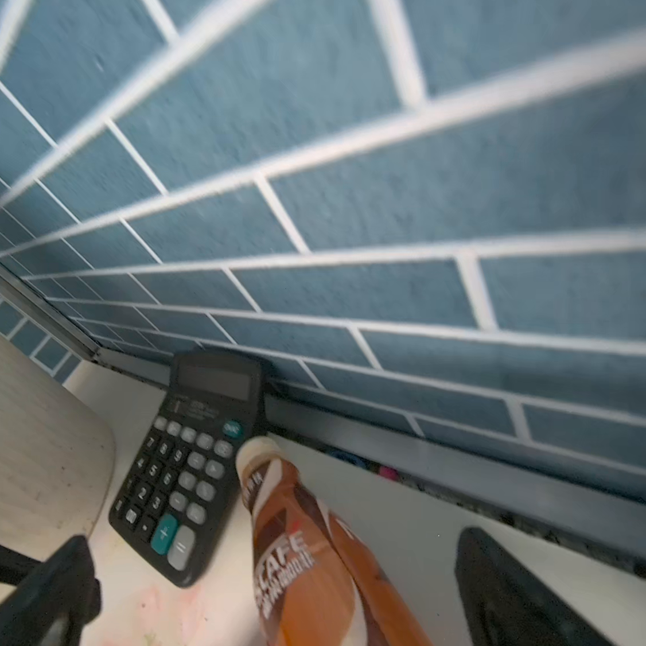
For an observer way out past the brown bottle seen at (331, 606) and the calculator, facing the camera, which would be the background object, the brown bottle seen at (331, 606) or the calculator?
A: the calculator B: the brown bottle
B
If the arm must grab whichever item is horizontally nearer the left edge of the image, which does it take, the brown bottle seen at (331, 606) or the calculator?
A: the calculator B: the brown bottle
A
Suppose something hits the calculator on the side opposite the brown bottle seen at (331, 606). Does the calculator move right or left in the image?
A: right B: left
A
